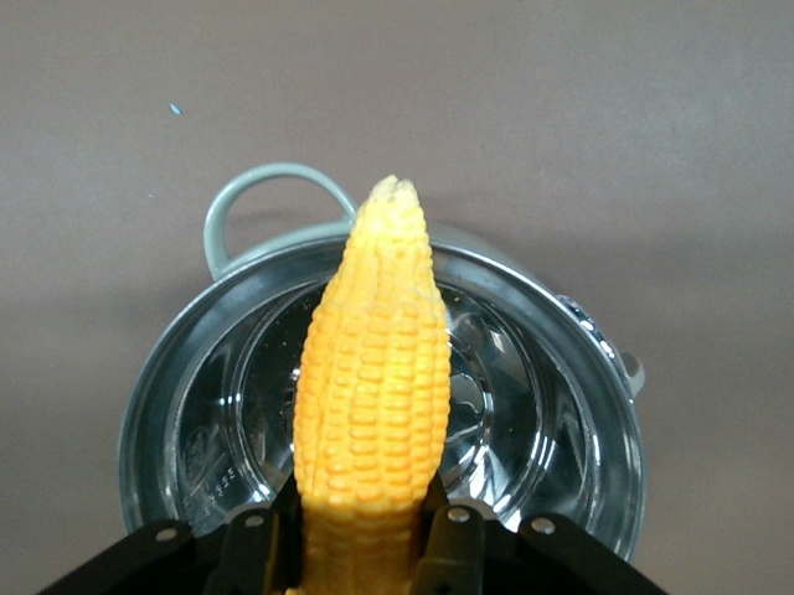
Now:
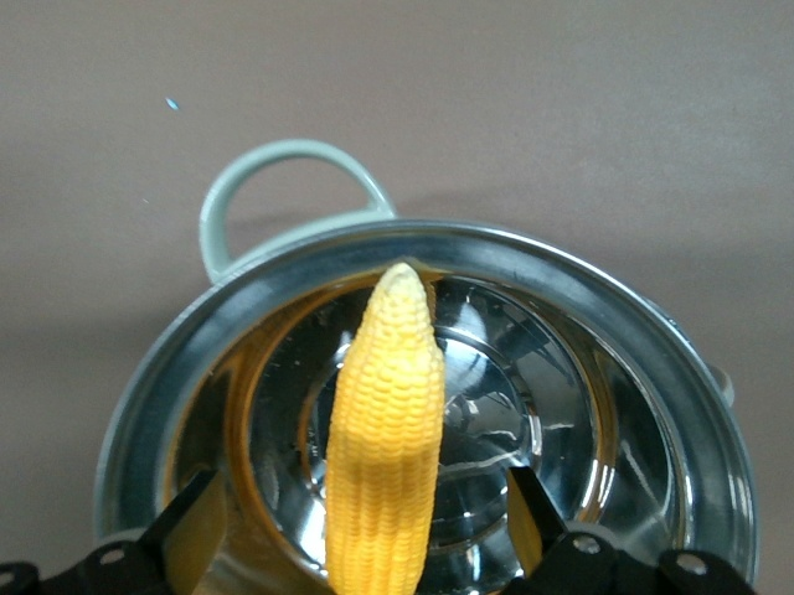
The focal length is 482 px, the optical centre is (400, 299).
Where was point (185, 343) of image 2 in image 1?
[191, 328]
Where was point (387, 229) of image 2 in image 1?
hidden
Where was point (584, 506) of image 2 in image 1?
[527, 470]
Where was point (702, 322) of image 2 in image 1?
[641, 316]
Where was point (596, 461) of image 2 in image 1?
[538, 433]
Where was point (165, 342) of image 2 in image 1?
[175, 327]
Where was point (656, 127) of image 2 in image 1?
[606, 143]
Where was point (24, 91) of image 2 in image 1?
[40, 93]
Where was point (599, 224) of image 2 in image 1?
[553, 228]
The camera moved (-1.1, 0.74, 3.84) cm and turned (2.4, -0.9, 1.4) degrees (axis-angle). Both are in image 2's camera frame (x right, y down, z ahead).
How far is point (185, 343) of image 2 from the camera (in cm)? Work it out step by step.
In image 1: (191, 328)
Lens distortion: small
Corrected for the turn = (191, 328) rotated by (-2.4, 0.9, -1.4) degrees = (200, 353)
Disparity in x = 200 - 185 = 15 px
Pixels from centre = 200 - 400 = -200 px
Depth = (focal length * move right - pixels from centre * move ahead) / disparity = (482 * (-1.1) - (-200) * 3.84) / 15 = (-530.2 - (-768)) / 15 = 237.8 / 15 = 15.9 cm
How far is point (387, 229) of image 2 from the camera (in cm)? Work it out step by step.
In image 1: hidden, so can't triangulate
Depth: about 15.6 cm
